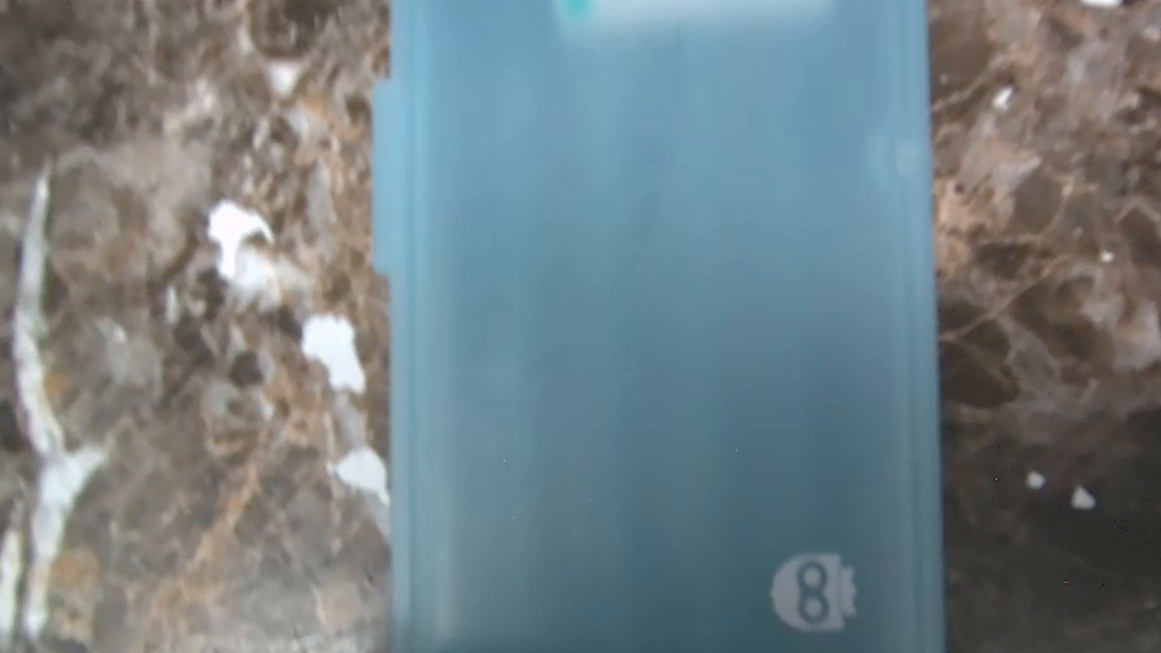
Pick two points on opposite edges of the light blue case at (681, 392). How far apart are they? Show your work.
True size ≈ 8.6 cm
Opposite edges: (392, 400), (936, 385)
Size in the image = √((936 - 392)² + (400 - 385)²) = 544 px
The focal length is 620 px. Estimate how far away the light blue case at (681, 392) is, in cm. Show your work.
Distance = focal length × true size / size in the image = 620 × 8.6 / 544 = 9.8 cm
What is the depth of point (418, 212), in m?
0.098
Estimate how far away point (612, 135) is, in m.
0.098
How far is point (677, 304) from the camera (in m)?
0.097
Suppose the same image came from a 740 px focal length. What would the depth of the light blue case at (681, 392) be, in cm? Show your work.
Distance = focal length × true size / size in the image = 740 × 8.6 / 544 = 11.7 cm
